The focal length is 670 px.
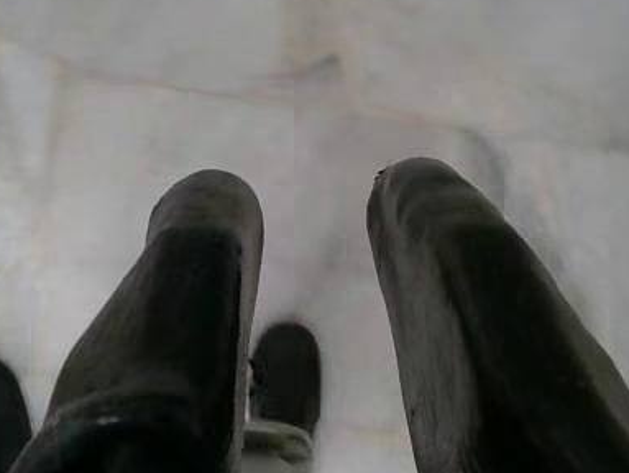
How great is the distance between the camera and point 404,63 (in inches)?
25.62

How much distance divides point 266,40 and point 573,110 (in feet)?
1.000

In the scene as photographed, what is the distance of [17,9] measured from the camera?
661 millimetres

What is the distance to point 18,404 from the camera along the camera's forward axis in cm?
64.5

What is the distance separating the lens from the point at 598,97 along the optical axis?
0.645 m

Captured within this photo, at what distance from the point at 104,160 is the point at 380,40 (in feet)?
0.974

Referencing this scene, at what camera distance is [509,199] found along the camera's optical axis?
0.646 m

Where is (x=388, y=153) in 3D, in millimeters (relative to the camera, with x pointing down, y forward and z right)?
(-80, 650, 71)

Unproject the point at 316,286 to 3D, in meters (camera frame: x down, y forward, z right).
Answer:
(0.049, 0.650, 0.001)

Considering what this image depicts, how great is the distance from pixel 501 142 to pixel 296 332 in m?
0.271

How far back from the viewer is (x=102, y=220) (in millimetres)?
657

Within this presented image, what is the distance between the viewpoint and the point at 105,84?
25.90 inches

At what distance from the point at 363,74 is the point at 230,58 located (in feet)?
0.433

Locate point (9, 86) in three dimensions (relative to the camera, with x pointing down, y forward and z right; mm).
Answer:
(-152, 661, -309)

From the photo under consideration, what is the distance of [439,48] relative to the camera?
65.0cm

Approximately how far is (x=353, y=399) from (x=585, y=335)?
0.569 metres

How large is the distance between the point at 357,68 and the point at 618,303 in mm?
339

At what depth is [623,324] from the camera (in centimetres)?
64.3
